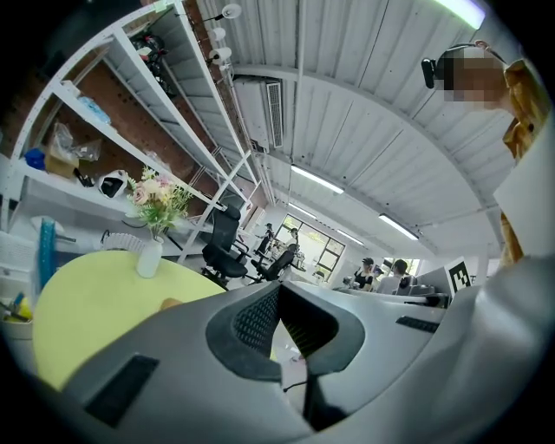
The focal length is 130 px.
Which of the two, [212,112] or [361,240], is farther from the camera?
[361,240]

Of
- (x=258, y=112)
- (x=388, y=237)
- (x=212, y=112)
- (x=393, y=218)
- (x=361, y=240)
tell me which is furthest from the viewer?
(x=361, y=240)

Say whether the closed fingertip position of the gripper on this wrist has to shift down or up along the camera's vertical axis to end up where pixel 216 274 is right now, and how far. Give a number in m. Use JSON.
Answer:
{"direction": "down", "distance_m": 0.721}

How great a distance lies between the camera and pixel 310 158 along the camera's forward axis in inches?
113.20

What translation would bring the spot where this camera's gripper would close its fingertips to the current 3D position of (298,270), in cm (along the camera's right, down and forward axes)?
(33.9, 80.3, 201.1)

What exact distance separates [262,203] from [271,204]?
1.920 ft

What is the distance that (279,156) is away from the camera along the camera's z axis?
3.20m

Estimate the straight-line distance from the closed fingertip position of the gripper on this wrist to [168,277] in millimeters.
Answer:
509

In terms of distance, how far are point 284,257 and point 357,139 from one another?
2.45 meters

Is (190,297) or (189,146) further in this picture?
(189,146)

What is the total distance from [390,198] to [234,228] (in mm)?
3413

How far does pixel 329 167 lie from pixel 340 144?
744mm

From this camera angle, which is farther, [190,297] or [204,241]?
[204,241]

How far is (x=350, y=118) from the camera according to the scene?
1543 mm

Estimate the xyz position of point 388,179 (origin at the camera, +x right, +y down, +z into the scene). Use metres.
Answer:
(2.224, -0.814, 2.122)

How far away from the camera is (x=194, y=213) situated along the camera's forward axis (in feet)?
8.10

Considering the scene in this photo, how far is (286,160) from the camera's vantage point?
316.2 cm

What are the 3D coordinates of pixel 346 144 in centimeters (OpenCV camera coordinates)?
(123.5, -137.9, 203.1)

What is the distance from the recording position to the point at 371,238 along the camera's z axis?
459.2 cm

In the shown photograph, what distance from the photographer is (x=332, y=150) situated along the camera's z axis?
233.2 centimetres

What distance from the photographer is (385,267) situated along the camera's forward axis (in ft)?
15.12

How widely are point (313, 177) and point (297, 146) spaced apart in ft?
2.63

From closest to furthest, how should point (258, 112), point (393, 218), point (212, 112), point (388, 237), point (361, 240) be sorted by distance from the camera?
point (212, 112) → point (258, 112) → point (393, 218) → point (388, 237) → point (361, 240)

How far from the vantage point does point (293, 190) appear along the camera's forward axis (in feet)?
16.36

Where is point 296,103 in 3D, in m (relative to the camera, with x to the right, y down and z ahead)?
(0.298, -1.937, 1.744)

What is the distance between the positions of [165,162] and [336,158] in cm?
303.4

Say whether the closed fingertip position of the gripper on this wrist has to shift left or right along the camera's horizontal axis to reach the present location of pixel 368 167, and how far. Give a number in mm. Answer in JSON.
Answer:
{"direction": "right", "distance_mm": 1780}
